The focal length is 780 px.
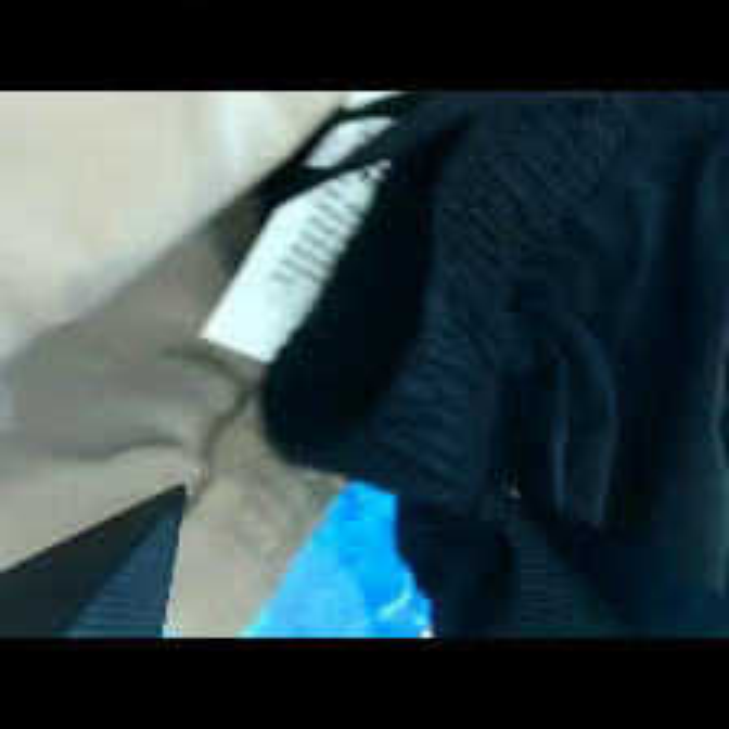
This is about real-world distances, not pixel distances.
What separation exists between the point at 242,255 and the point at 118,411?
0.172ft

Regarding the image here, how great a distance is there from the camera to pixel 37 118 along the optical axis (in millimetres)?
142

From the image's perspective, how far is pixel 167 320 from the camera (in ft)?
0.66

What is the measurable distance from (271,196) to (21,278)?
0.07 m

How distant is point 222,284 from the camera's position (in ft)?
0.67

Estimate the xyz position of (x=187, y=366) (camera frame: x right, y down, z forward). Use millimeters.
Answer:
(-41, -3, 210)

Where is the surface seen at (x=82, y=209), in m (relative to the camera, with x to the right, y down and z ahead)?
(-0.050, -0.033, 0.151)

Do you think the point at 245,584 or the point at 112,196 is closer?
the point at 112,196

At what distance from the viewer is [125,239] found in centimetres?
15.8

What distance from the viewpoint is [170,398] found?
8.26 inches

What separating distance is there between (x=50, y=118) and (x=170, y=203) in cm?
2.7

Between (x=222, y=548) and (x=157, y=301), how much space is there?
79 mm

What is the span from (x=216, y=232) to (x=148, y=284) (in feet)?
0.07

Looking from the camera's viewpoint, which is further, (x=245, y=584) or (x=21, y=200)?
(x=245, y=584)

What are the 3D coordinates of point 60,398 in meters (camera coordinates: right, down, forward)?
(-0.071, 0.005, 0.198)

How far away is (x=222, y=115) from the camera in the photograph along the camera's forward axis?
15.9cm

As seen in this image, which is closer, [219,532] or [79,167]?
[79,167]

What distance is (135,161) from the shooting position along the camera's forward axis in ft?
0.50

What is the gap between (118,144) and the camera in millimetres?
150

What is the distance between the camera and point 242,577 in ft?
0.78
